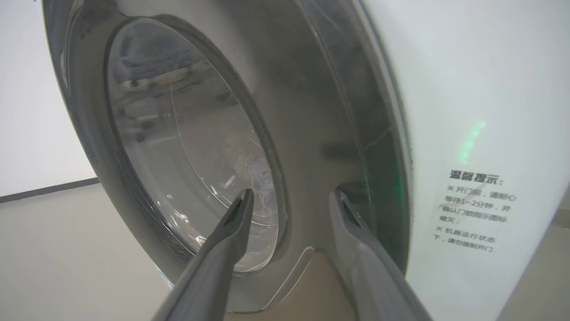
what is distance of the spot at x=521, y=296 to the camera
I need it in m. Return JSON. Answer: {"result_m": 0.088}
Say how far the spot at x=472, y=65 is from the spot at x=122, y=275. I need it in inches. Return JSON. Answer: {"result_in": 36.6}
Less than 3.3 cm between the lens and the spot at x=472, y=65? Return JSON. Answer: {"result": false}
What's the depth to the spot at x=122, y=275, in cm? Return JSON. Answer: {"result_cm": 67.1}
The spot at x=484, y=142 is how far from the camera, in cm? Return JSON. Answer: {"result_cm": 7.9}
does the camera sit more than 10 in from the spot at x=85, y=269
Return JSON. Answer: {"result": true}
